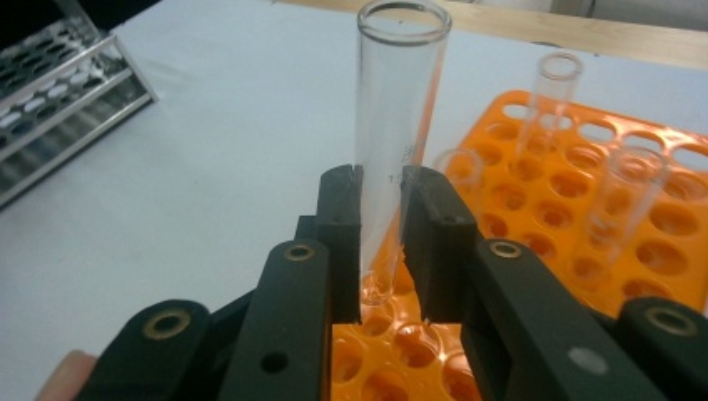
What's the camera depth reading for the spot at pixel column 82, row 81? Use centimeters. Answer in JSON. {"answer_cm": 33.8}
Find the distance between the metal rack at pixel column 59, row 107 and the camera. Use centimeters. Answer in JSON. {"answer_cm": 32.4}
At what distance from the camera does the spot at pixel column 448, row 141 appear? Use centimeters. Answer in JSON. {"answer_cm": 28.4}
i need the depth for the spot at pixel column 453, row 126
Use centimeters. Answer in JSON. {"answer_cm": 29.4}
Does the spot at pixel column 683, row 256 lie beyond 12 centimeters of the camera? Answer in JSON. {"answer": true}
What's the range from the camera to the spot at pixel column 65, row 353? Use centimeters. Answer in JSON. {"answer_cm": 22.3}
